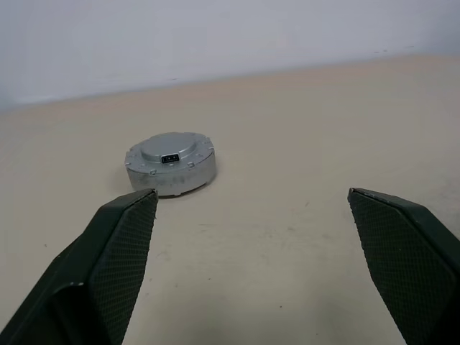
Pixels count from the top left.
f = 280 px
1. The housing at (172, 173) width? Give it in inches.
roughly 3.1 in
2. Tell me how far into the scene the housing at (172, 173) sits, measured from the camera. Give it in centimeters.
roughly 23.6 cm
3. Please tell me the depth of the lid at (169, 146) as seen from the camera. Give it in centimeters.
roughly 25.4 cm
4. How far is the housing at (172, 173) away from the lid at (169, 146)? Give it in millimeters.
roughly 30 mm
